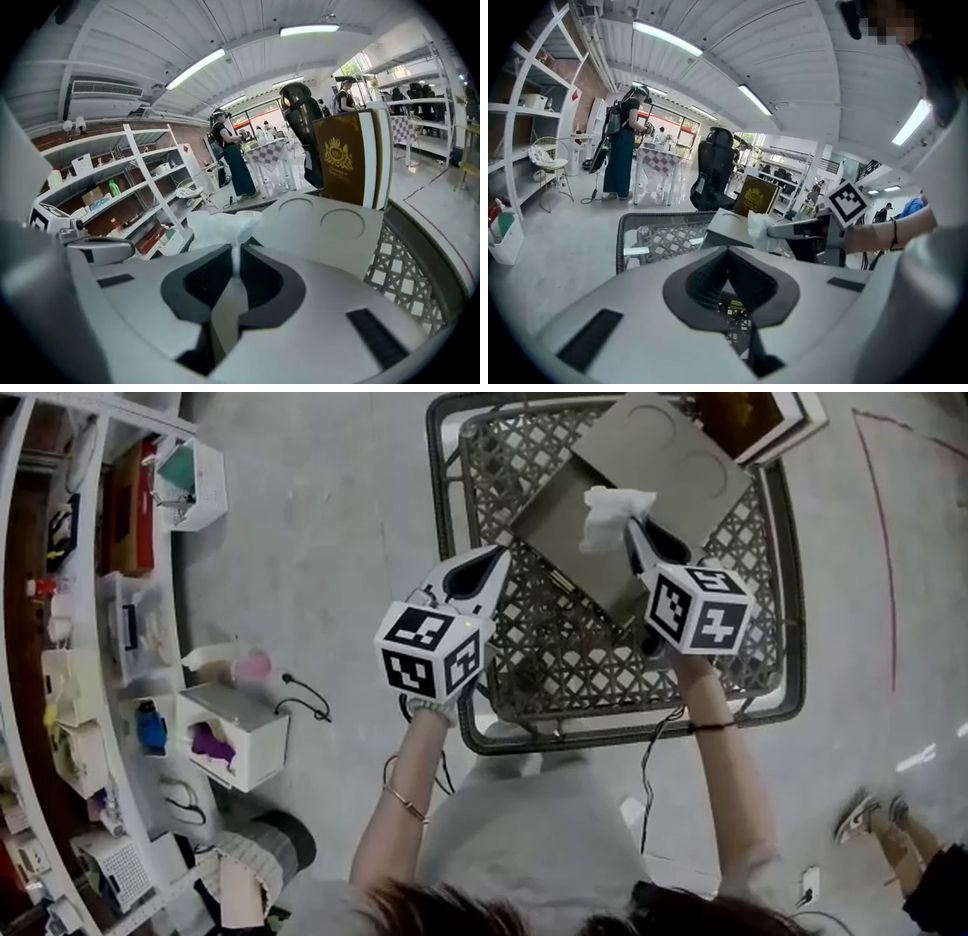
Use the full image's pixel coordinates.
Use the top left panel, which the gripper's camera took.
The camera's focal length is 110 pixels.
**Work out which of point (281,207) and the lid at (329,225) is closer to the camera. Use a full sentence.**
Between point (281,207) and the lid at (329,225), the one more in the foreground is the lid at (329,225).

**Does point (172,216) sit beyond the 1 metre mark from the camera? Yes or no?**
Yes.

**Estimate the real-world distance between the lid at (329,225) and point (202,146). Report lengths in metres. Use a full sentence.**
The straight-line distance between the lid at (329,225) and point (202,146) is 4.834 metres.

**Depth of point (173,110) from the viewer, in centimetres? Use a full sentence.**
In this image, the depth of point (173,110) is roughly 293.0 centimetres.

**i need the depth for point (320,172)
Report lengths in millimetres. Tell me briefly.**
Point (320,172) lies at roughly 760 millimetres from the camera.

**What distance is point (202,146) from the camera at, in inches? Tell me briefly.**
Measured from the camera, point (202,146) is 170.5 inches away.

